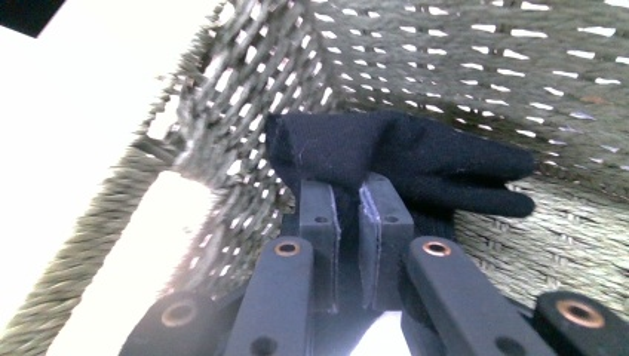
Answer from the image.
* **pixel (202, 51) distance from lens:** 10.5 centimetres
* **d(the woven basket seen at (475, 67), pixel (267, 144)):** 8.9 centimetres
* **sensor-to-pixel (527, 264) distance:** 14.4 centimetres
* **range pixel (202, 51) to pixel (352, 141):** 5.7 centimetres
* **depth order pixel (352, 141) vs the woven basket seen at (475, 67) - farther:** the woven basket seen at (475, 67)
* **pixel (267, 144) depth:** 14.2 centimetres
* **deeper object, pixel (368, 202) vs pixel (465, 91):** pixel (465, 91)
